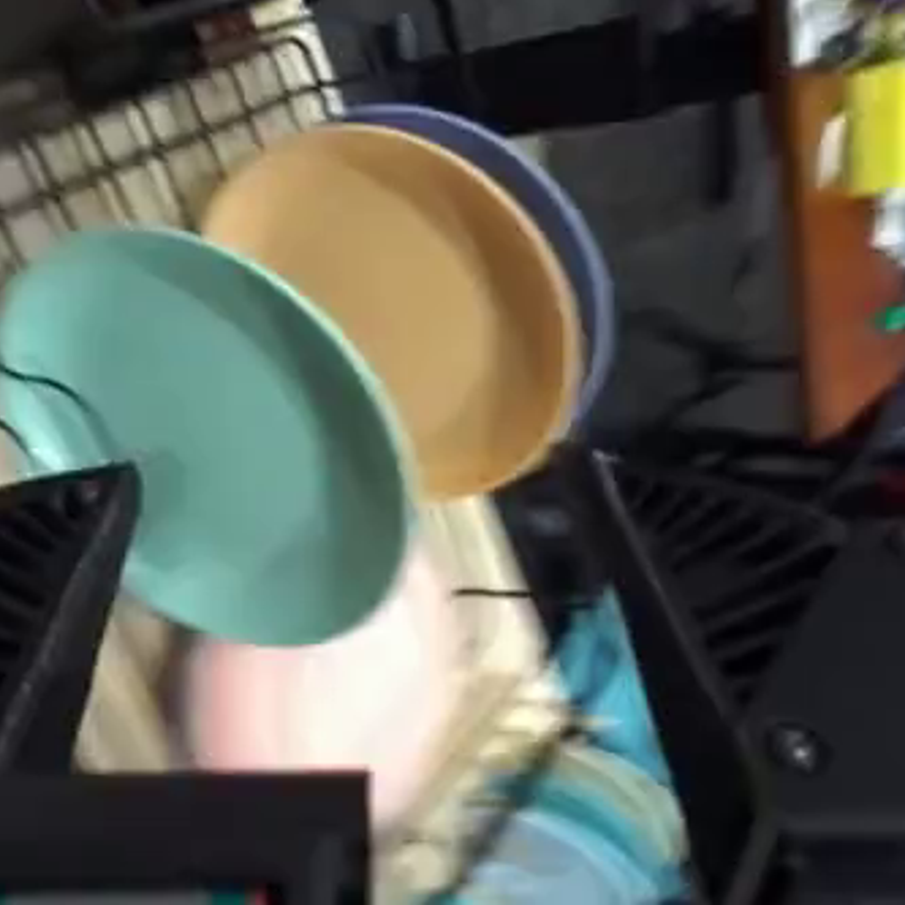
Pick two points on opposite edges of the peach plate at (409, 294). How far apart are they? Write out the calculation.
True span ≈ 16.6 cm
Edge pixels: (292, 138), (551, 441)
Span in pixels = √((551 − 292)² + (441 − 138)²) = 399 px
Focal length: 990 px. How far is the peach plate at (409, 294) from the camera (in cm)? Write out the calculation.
Depth = focal length × true span / span in pixels = 990 × 16.6 / 399 = 41.2 cm
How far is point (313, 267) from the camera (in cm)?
44.5
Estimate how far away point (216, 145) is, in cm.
47.5
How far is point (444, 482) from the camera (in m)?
0.460
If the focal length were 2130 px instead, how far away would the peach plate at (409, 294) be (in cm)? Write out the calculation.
Depth = focal length × true span / span in pixels = 2130 × 16.6 / 399 = 88.6 cm
